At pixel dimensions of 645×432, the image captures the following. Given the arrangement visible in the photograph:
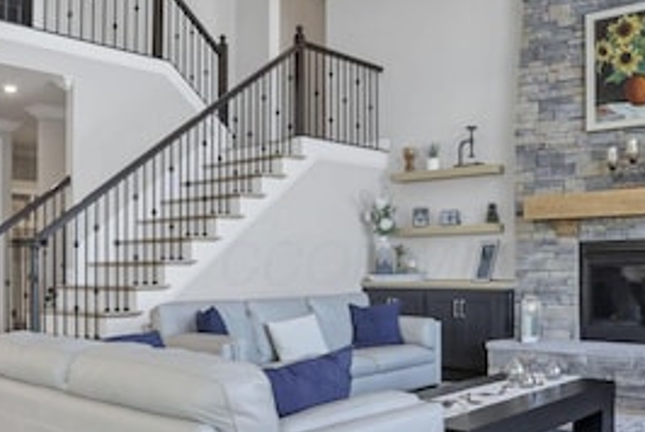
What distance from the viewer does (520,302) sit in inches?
259

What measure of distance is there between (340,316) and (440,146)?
262 cm

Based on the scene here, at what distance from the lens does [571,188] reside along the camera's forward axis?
6415 millimetres

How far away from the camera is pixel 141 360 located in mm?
2065

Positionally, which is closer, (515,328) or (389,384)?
(389,384)

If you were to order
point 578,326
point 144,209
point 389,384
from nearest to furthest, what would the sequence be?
point 389,384 < point 578,326 < point 144,209

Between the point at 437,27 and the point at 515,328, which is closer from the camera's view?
the point at 515,328

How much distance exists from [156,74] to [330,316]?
131 inches

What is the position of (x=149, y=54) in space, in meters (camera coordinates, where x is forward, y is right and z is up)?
(7.54, -1.69, 1.58)

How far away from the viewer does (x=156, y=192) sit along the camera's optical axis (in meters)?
7.51

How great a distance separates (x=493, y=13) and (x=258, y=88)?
330cm

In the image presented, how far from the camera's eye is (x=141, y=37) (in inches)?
329

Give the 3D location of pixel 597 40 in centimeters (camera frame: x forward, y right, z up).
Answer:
(638, 243, 153)

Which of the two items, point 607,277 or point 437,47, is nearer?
point 607,277

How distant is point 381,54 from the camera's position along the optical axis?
8.24 metres

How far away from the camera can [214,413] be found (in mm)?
1815

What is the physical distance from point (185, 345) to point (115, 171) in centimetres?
312

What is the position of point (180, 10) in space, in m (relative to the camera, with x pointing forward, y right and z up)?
(8.78, -1.60, 2.34)

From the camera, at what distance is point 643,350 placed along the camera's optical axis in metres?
5.52

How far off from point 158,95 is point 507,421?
17.5 feet

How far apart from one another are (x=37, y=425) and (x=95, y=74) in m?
5.21

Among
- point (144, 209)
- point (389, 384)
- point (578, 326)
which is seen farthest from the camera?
point (144, 209)

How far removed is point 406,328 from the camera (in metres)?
5.80
